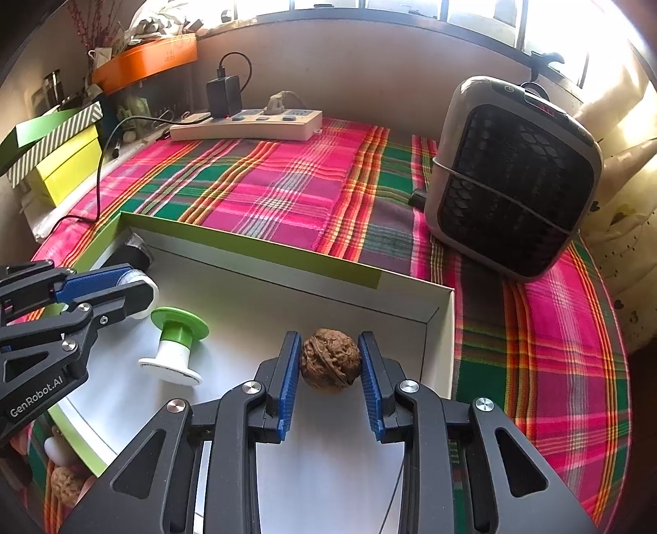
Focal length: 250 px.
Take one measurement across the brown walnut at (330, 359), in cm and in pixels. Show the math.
True size ≈ 2.8 cm
Edges: (327, 390), (334, 329)
Size in pixels = √((334 − 327)² + (390 − 329)²) = 61 px
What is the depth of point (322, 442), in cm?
9.9
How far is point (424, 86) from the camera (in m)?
0.309
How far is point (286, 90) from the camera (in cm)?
39.5
